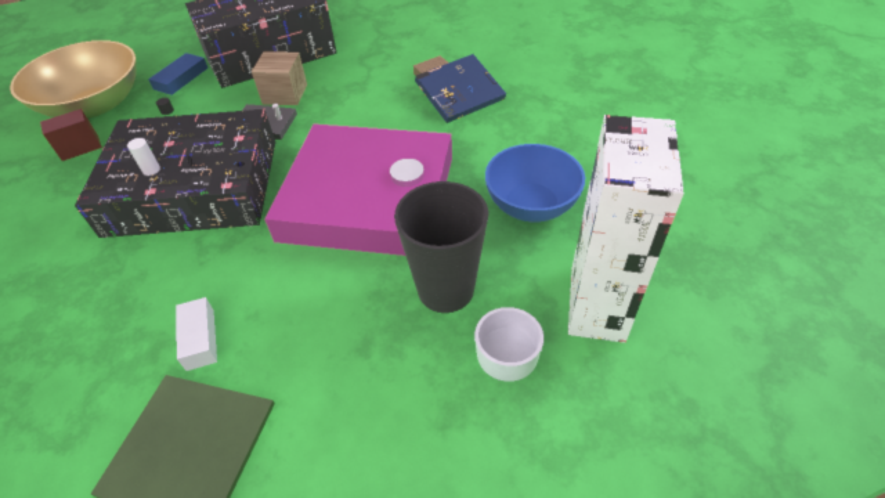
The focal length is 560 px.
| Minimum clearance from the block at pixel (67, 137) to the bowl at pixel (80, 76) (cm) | 0.8cm |
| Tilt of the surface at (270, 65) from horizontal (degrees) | 1° |
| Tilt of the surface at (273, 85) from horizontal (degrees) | 90° |
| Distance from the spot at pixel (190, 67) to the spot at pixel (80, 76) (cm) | 15.1cm |
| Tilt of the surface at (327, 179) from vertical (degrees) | 90° |
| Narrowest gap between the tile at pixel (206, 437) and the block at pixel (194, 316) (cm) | 1.0cm |
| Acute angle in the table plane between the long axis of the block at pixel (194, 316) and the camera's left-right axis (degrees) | 72° |
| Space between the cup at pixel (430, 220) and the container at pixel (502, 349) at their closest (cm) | 2.9cm |
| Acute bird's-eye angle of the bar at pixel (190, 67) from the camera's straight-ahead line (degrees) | 29° |
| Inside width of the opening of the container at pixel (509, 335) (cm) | 5.0cm |
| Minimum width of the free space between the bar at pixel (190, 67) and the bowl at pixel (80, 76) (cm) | 1.6cm |
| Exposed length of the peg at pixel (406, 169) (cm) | 0.8cm |
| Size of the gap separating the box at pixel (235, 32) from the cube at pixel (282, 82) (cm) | 2.6cm |
